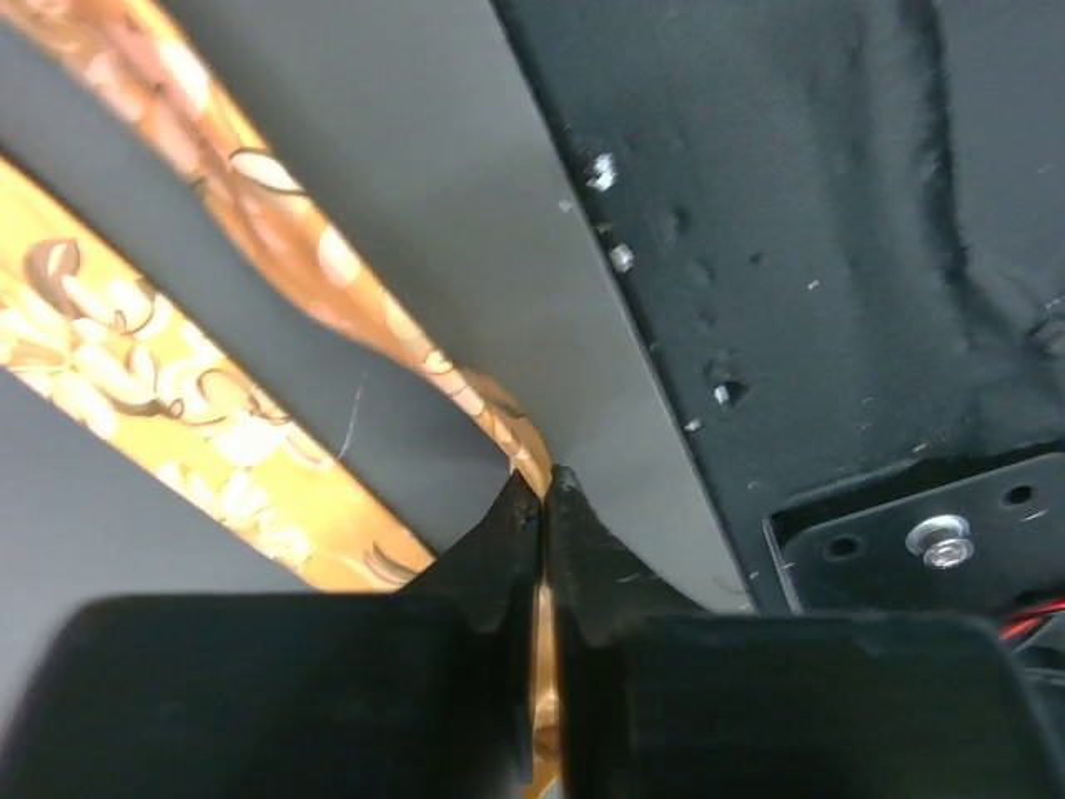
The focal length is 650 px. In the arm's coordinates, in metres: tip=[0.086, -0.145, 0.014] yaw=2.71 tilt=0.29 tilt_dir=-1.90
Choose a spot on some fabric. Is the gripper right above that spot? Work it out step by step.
Fabric: pixel (94, 340)
Spot straight below the gripper: (546, 467)
Error right in the picture: about -0.092 m
Error up in the picture: about 0.037 m
Picture right, in the arm's axes = (cos(yaw), sin(yaw)) = (cos(2.71), sin(2.71)) = (-0.908, 0.418)
Picture up, in the arm's axes = (-sin(yaw), cos(yaw)) = (-0.418, -0.908)
Move = error right * picture right + error up * picture up = -0.092 * (-0.908, 0.418) + 0.037 * (-0.418, -0.908) = (0.068, -0.072) m
Goal = tip + move = (0.086, -0.145) + (0.068, -0.072) = (0.154, -0.217) m
Length of the move = sqrt(0.068^2 + (-0.072)^2) = 0.099 m
Lined up (within 0.02 m)? 0.099 >= 0.02, so no
